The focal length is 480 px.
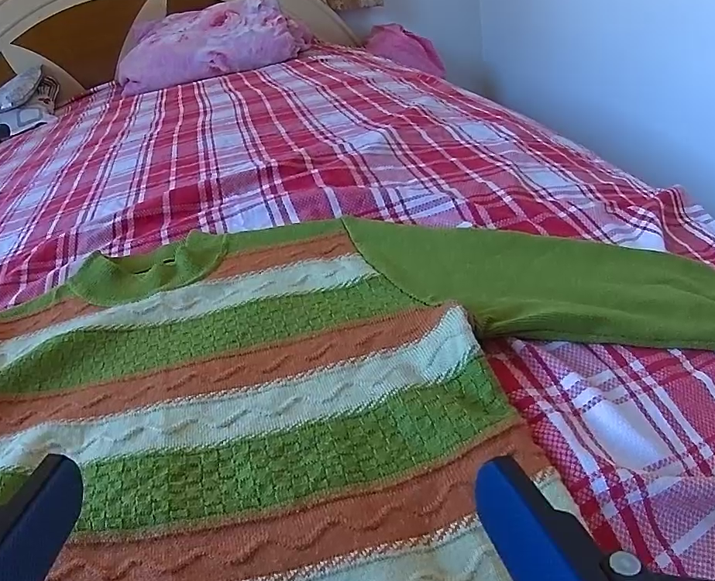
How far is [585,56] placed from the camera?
1.43 metres

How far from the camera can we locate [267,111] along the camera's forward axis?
817 mm

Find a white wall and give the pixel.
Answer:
(659, 20)

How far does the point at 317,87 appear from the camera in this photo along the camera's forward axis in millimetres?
938

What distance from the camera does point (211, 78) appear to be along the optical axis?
122.7 cm

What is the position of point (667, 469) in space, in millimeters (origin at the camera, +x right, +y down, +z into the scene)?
(163, 85, 194)

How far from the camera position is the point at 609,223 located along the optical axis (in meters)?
0.41

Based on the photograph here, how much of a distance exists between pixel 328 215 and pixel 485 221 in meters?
0.15

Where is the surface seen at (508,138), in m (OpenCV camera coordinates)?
(0.217, -0.213, 0.624)

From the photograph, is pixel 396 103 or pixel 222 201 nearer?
pixel 222 201

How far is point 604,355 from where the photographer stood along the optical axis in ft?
0.90

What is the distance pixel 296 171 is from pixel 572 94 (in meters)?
1.49

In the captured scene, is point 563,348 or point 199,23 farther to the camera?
point 199,23

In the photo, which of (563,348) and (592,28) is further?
(592,28)

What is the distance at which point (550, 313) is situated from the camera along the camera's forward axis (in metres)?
0.29

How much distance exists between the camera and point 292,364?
10.54 inches

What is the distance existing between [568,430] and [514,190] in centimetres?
31.2

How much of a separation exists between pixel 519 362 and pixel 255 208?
311 mm
